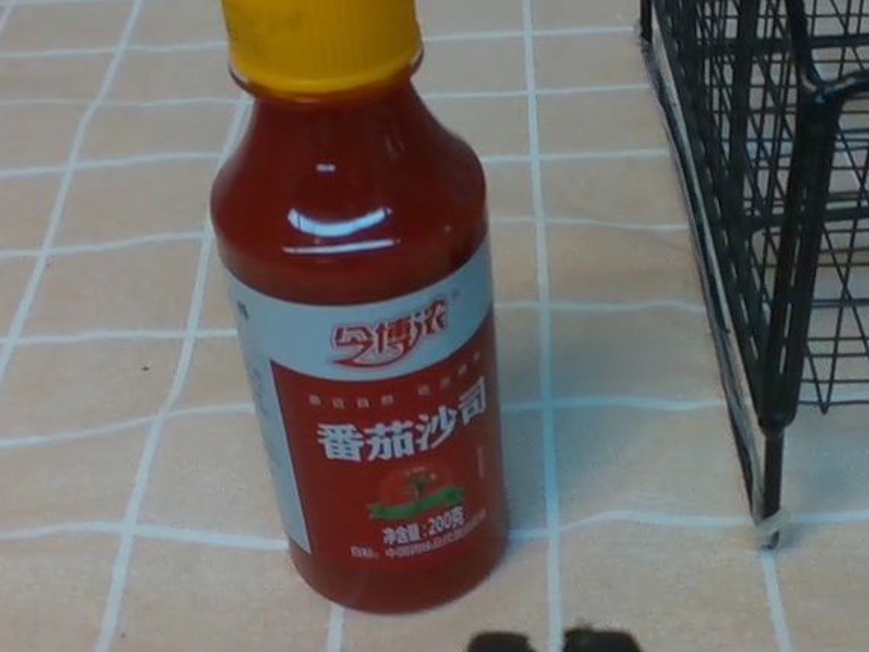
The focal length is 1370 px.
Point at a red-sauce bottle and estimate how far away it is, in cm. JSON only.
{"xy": [352, 217], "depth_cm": 23.5}
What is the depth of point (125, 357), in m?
0.37
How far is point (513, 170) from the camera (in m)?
0.43
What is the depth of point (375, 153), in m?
0.23
